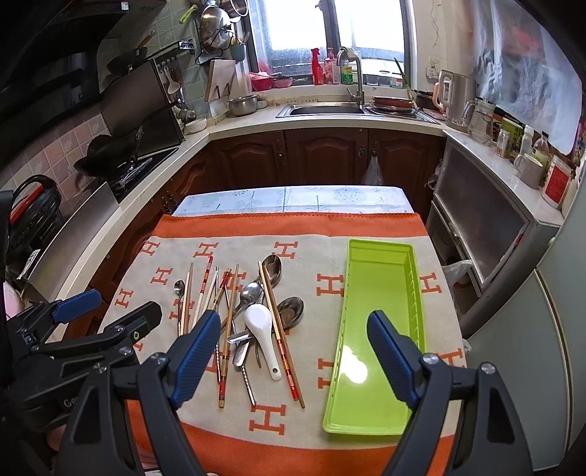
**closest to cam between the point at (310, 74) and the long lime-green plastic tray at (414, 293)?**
The long lime-green plastic tray at (414, 293), it seems.

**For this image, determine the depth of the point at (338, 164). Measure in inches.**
About 36.5 inches.

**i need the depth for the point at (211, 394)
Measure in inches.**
The depth is 9.7 inches.

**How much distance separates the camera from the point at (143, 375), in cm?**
The camera is 6.3 centimeters from the point at (143, 375).

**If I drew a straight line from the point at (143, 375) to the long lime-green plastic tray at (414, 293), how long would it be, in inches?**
Straight line: 13.1 inches.

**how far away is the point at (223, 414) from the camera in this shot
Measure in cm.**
Somewhere near 22.7 centimeters.

